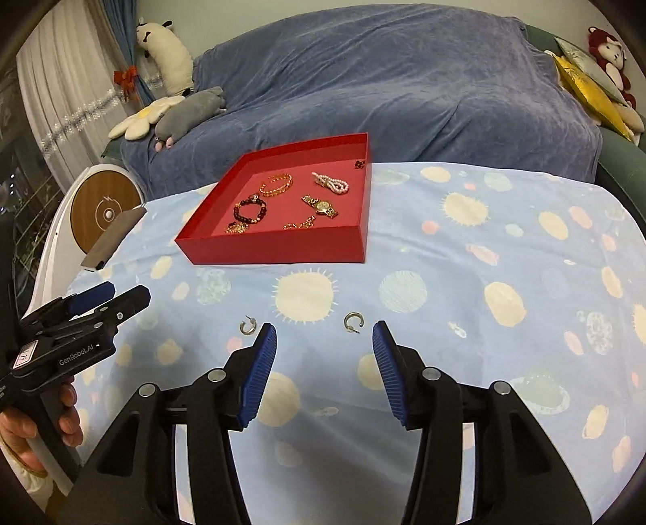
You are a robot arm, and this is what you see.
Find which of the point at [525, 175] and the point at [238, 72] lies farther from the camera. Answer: the point at [238, 72]
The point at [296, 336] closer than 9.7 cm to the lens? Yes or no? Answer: no
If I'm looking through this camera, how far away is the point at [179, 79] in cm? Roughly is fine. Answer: 119 cm
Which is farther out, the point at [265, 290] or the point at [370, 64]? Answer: the point at [370, 64]
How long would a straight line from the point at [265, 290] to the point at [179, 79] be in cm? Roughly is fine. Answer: 190 cm
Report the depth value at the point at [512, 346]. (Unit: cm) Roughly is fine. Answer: 16 cm
